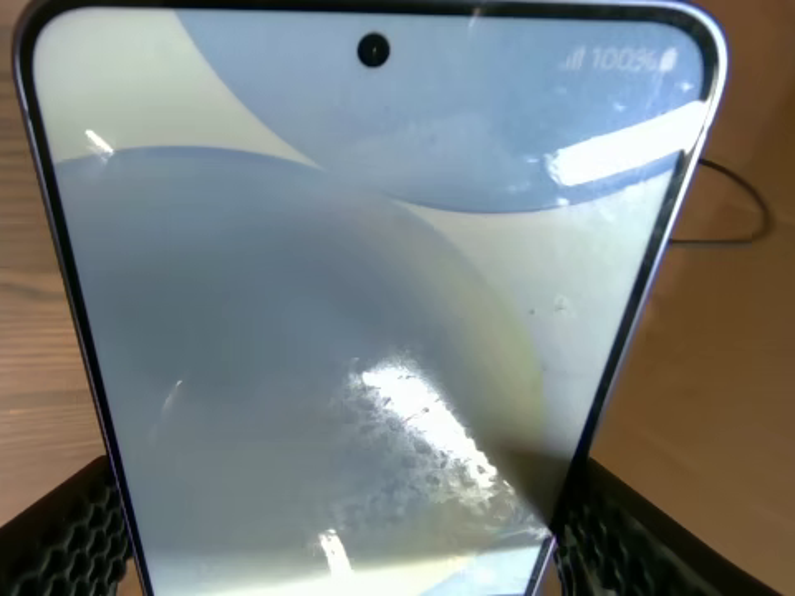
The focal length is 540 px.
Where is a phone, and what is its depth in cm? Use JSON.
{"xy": [363, 182], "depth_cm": 6.4}
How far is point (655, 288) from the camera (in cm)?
85.8
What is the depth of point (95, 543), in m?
0.080
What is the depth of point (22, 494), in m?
0.315
